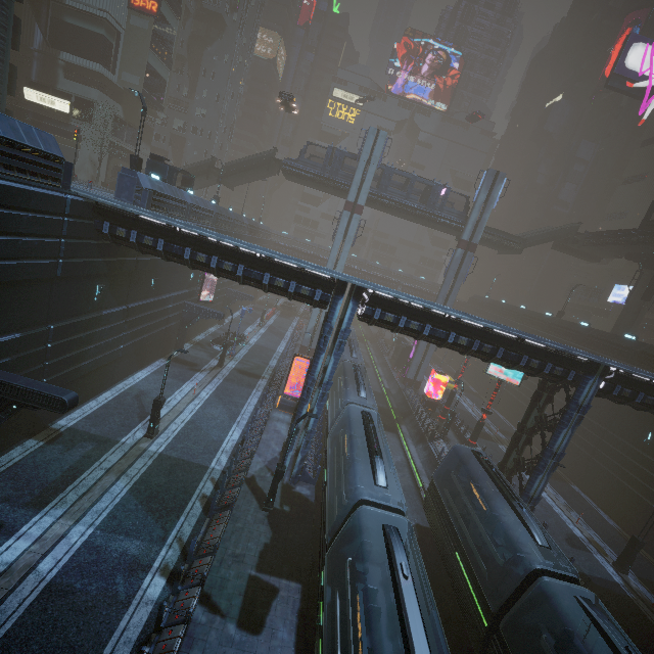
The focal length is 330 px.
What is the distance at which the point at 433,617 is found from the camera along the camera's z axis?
910 cm

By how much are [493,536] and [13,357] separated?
22.1 meters

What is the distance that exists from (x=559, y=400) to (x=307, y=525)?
1255 inches

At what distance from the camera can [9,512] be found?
41.4ft

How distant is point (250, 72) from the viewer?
78.4m

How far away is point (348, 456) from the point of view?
50.6 ft

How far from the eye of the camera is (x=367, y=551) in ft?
36.5

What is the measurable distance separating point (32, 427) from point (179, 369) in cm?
1173

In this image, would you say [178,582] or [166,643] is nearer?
[166,643]

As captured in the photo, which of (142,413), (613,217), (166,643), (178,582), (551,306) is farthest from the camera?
(551,306)

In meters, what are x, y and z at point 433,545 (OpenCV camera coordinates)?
(6.29, 12.85, 19.27)

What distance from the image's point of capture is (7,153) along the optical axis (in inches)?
461

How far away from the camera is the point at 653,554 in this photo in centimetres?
2309

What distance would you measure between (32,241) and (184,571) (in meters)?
14.2

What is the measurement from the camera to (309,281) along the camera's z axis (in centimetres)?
1614

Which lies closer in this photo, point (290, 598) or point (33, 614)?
point (33, 614)

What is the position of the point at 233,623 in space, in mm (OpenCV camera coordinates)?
(-3264, 10362, 11414)

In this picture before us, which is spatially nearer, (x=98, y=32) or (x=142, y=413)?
(x=142, y=413)

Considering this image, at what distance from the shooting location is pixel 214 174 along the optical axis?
39.6 meters

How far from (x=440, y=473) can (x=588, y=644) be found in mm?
8994

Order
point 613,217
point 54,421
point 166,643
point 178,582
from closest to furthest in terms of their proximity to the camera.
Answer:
1. point 166,643
2. point 178,582
3. point 54,421
4. point 613,217

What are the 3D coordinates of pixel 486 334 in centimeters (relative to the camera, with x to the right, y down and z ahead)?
(805, 39, 1647)

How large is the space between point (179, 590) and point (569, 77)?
4386 inches
